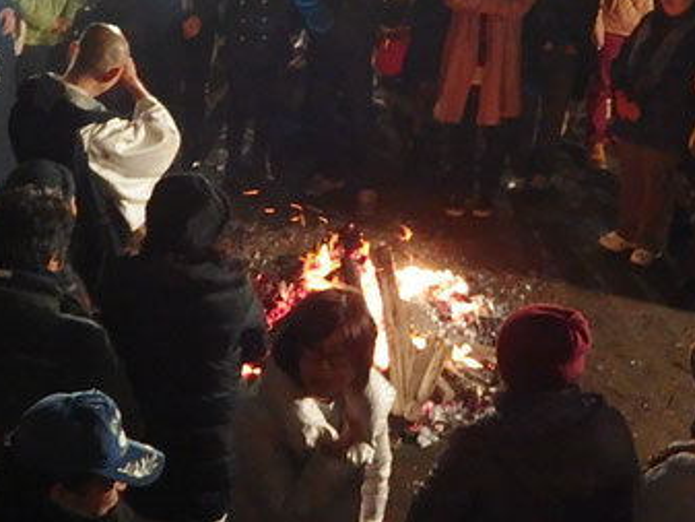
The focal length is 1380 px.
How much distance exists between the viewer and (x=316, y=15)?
894 cm

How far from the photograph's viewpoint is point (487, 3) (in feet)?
28.2

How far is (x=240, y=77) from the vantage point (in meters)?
9.23

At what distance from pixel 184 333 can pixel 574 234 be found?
482cm

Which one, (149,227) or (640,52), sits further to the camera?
(640,52)

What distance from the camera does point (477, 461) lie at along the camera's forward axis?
3959 millimetres

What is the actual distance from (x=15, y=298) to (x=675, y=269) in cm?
527

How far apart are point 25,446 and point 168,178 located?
1822 millimetres

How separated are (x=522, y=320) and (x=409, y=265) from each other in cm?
455

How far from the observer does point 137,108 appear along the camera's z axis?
259 inches

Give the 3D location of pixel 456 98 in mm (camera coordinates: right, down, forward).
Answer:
(709, -1059, 8949)

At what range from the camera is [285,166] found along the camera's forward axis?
9.63 metres

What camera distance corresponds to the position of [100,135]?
6305 millimetres

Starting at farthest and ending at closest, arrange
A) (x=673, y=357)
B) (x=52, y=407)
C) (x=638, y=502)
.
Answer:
1. (x=673, y=357)
2. (x=638, y=502)
3. (x=52, y=407)

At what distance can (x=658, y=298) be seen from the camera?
8.37 meters

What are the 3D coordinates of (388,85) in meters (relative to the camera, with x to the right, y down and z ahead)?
(0.33, -1.42, 11.14)

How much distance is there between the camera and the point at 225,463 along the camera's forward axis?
5.03 meters

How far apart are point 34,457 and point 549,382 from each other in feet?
4.99

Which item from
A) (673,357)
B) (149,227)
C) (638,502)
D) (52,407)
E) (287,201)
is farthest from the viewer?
(287,201)

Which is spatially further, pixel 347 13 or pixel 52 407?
pixel 347 13

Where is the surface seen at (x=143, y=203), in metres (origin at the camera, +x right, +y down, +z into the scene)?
(-0.96, -0.27, 6.44)

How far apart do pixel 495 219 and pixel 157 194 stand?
477 cm
